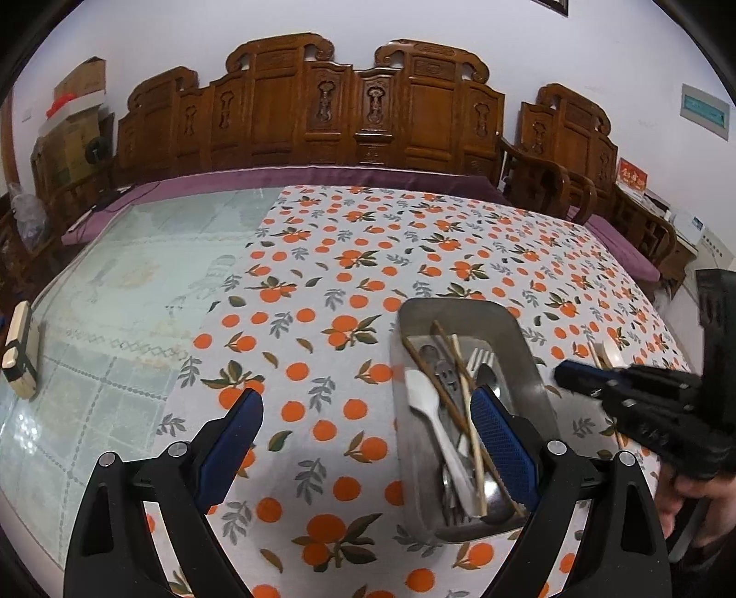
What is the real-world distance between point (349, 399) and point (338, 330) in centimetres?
8.2

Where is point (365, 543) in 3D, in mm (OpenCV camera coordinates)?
(-2, 167, 155)

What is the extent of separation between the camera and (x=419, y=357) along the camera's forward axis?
27.1 centimetres

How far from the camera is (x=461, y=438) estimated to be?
213mm

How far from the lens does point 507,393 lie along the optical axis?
252mm

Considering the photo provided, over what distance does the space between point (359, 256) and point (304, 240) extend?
9.5 centimetres

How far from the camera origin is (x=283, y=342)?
283 mm

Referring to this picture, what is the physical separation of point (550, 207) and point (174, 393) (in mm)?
991

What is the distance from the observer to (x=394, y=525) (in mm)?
166

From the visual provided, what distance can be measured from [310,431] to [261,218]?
409mm

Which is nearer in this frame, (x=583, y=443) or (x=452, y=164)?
(x=583, y=443)

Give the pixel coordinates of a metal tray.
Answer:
(515, 333)

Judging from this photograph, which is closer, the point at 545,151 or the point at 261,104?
the point at 261,104

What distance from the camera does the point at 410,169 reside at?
1131mm

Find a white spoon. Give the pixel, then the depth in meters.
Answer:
[425, 405], 0.218 meters

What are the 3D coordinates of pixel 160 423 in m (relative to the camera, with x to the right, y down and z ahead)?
(-0.195, 0.104, 0.199)

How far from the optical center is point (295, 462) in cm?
19.8

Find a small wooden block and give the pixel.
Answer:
(18, 349)

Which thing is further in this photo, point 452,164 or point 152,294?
point 452,164

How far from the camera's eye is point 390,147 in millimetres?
1086
